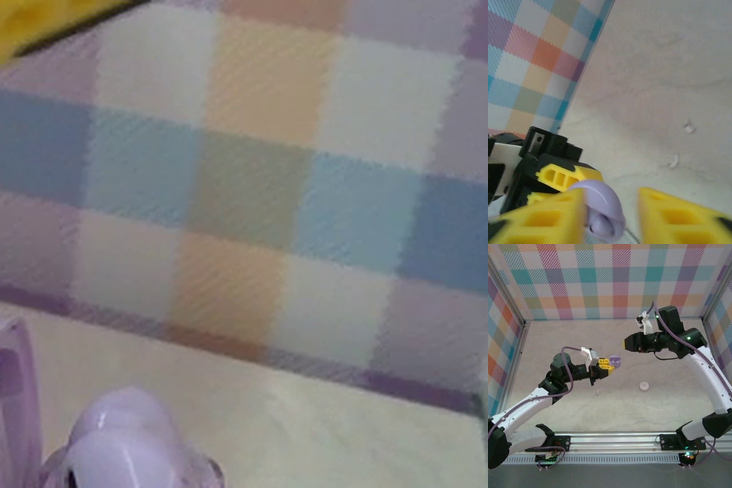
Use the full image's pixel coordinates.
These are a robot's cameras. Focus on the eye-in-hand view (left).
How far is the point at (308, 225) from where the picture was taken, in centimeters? around 74.0 cm
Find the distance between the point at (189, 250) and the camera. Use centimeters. around 76.0 cm
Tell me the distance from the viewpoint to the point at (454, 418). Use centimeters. around 70.9 cm
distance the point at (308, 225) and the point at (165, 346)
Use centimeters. around 15.0 cm
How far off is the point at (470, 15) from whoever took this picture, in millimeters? around 668 mm
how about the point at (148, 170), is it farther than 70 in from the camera no
